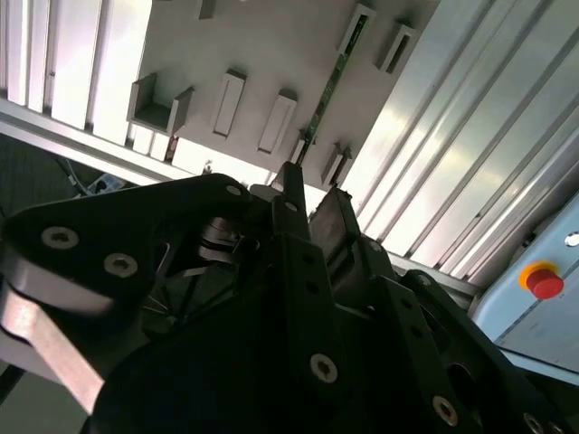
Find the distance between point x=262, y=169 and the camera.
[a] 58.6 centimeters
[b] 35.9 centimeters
b
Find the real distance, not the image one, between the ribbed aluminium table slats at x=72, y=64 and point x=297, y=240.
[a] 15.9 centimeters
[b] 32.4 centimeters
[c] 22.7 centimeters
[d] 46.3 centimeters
b
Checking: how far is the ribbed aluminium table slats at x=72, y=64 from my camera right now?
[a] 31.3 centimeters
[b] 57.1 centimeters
a
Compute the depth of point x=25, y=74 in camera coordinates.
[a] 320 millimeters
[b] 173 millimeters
a
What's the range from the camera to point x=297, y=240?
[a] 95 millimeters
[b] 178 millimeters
a
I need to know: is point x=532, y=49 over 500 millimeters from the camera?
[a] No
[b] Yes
a
